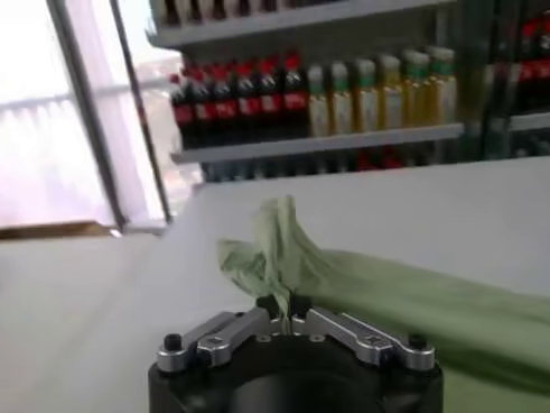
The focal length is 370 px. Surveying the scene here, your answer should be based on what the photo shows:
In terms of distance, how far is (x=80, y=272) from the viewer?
1.433ft

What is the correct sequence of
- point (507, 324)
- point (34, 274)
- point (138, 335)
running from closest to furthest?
point (507, 324)
point (138, 335)
point (34, 274)

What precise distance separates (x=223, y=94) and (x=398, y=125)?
0.523 metres

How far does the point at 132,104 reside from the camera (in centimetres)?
178.6

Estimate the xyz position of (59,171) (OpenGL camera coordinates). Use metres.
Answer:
(-1.186, 0.194, -1.982)

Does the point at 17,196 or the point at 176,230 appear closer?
the point at 176,230

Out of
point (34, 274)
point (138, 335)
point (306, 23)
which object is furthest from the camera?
point (306, 23)

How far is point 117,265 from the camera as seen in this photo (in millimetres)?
441

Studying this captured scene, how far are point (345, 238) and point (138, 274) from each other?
0.804 feet

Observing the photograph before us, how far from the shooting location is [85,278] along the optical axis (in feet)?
1.385

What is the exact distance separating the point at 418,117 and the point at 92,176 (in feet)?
5.505

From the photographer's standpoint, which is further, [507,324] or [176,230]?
[176,230]

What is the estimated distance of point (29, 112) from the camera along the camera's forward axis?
1.866m

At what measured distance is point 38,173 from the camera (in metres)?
1.996

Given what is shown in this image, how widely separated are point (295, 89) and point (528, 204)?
75.9cm

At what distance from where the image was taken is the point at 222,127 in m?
1.154

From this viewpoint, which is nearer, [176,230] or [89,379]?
[89,379]

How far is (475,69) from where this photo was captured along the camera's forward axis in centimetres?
98.1

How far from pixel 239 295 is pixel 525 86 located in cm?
107.3

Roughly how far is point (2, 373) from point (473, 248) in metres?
0.457

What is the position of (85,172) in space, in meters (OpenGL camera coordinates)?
(-1.036, 0.186, -1.975)

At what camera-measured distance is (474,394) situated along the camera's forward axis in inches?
10.02

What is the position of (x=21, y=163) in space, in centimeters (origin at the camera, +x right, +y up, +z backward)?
(-140.2, 23.8, -197.8)
